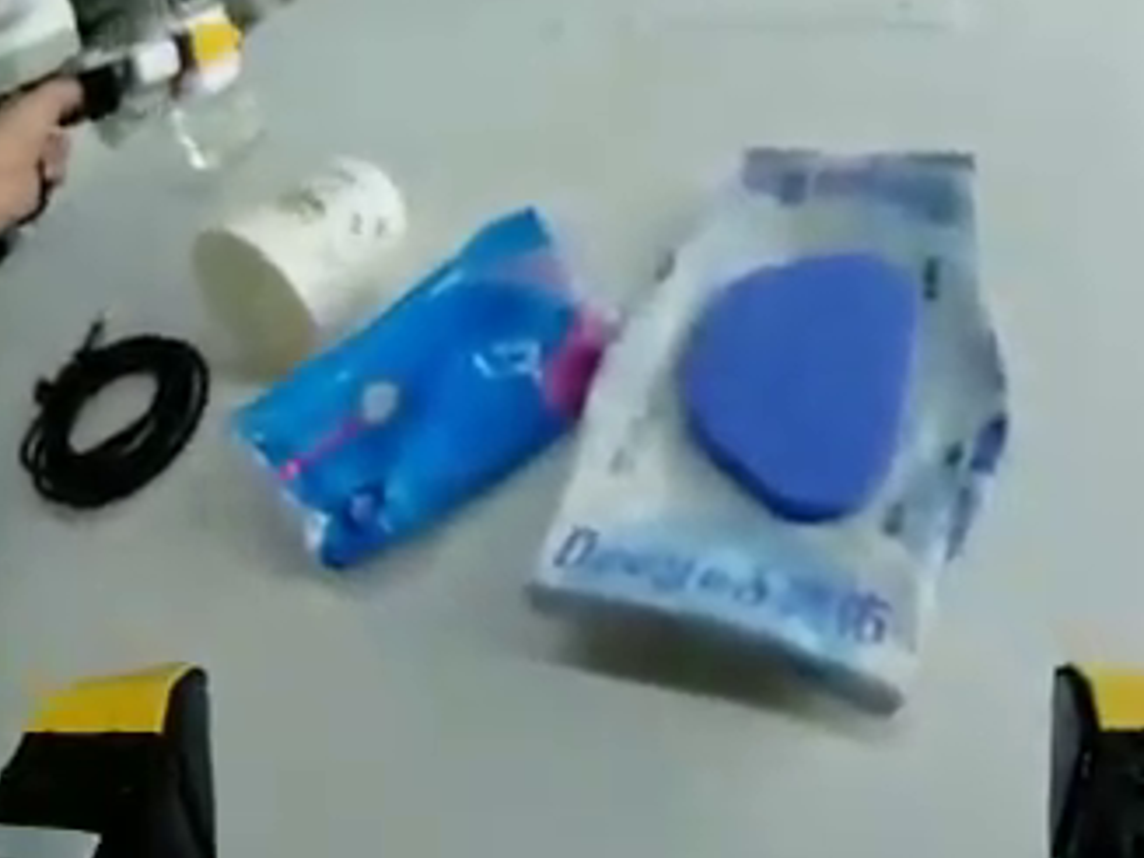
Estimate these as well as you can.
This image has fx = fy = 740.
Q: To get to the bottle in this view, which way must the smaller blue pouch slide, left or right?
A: Left.
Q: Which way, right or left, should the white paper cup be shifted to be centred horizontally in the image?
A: Right.
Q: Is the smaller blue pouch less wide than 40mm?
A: No.
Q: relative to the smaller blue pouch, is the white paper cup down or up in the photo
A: Up.
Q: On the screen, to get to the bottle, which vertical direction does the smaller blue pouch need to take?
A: Up.
